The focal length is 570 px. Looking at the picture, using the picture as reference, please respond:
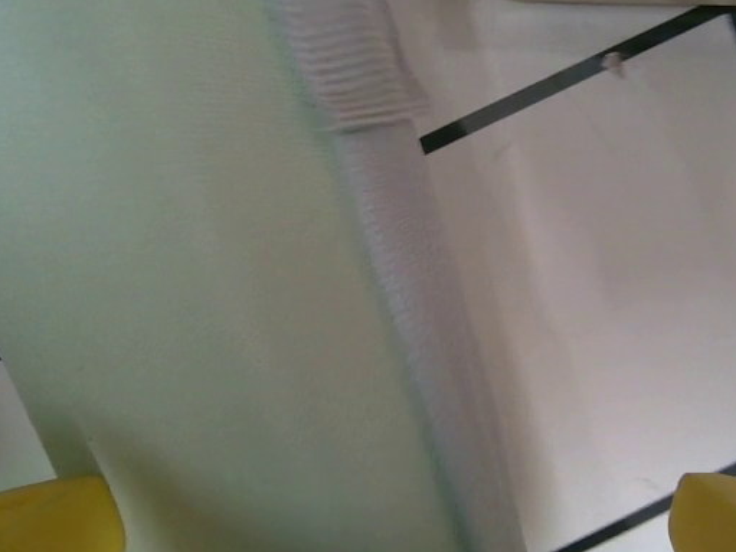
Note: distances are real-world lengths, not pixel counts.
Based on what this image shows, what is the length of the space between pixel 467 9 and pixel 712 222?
71mm

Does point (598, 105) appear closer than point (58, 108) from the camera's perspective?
No

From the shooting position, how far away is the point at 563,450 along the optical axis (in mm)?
128

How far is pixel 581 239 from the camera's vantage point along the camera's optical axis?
0.123m

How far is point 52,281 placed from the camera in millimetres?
101

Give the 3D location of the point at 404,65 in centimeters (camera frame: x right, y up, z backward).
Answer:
(0.7, 4.2, -11.5)

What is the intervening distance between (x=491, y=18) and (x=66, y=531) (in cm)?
12.0

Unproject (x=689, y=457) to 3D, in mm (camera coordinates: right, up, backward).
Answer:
(75, -42, -129)

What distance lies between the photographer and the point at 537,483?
0.420 ft

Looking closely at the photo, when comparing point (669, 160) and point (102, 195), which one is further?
point (669, 160)

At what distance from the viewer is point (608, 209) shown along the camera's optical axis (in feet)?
0.404

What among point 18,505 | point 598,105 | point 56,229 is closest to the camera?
point 18,505

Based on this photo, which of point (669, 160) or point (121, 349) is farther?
point (669, 160)

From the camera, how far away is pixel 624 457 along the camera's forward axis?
0.420 ft

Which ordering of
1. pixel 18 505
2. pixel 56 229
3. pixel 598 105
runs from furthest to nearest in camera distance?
pixel 598 105 > pixel 56 229 > pixel 18 505

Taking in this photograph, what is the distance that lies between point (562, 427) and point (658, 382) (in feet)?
0.080

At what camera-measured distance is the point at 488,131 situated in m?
0.121

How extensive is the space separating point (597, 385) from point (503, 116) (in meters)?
0.063

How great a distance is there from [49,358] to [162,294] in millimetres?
25

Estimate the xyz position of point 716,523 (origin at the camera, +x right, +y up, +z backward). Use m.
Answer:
(0.051, -0.036, -0.080)

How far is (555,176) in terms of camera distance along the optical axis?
0.401 ft

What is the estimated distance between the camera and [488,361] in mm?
125

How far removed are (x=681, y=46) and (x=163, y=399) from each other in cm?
12.7
